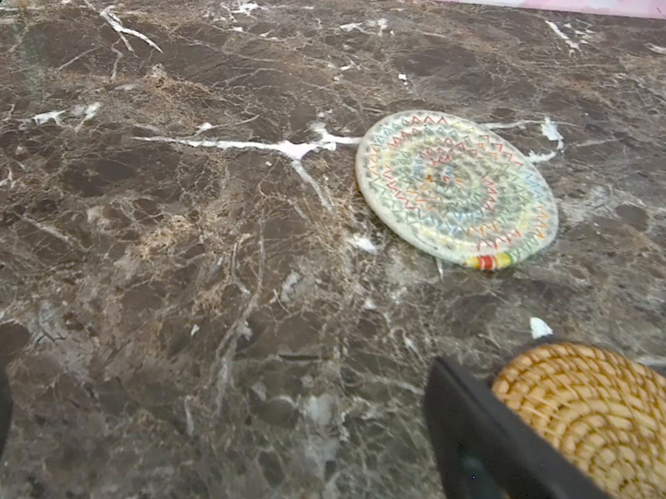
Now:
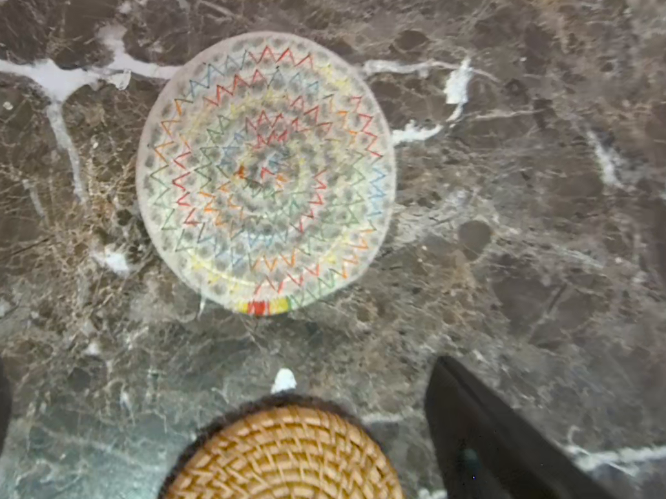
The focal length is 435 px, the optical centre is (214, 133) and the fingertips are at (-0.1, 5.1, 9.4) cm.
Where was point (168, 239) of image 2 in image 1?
[399, 217]
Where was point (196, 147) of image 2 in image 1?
[393, 167]
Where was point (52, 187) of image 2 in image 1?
[306, 202]
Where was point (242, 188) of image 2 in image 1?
[435, 187]
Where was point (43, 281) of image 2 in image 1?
[318, 258]
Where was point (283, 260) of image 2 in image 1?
[488, 228]
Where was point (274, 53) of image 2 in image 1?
[420, 119]
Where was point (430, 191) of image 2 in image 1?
[574, 188]
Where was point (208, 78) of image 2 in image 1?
[386, 133]
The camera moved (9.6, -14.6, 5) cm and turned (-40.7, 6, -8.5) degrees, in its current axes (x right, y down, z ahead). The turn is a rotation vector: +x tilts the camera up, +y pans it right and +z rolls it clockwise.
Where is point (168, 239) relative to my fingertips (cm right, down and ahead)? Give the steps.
Same point in image 1: (399, 217)
Lens distortion: small
With the camera's turn undone = (399, 217) rotated by (40.7, -6, 8.5) degrees = (372, -84)
Parallax in y = -84 − 239 = -323 px
Pixels from centre = -84 − 133 = -217 px
Depth = (focal length × move down − pixels from centre × move ahead) / parallax = (435 × (-14.6) − (-217) × 5) / (-323) = (-6351 − (-1085)) / (-323) = -5266 / (-323) = 16.3 cm
Right of the camera ≈ -1.7 cm
Down from the camera ≈ 3.7 cm
Offset = (right, down, depth) − fingertips = (-1.7, 3.7, 16.3) − (-0.1, 5.1, 9.4) = (-1.6, -1.4, 6.9) cm
Between the fingers? no
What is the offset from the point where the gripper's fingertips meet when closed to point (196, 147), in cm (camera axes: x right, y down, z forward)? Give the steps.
Same point in image 1: (393, 167)
Lens distortion: small
With the camera's turn undone = (393, 167) rotated by (40.7, -6, 8.5) degrees = (388, -147)
Parallax in y = -147 − 147 = -294 px
Pixels from centre = -147 − 133 = -280 px
Depth = (focal length × move down − pixels from centre × move ahead) / parallax = (435 × (-14.6) − (-280) × 5) / (-294) = (-6351 − (-1400)) / (-294) = -4951 / (-294) = 16.8 cm
Right of the camera = (x − centre x) × depth / focal length = (196 − 214) × 16.8 / 435 = -0.7 cm
Down from the camera = (y − centre y) × depth / focal length = (147 − 133) × 16.8 / 435 = 0.5 cm
Offset = (right, down, depth) − fingertips = (-0.7, 0.5, 16.8) − (-0.1, 5.1, 9.4) = (-0.6, -4.6, 7.4) cm
Between the fingers? no
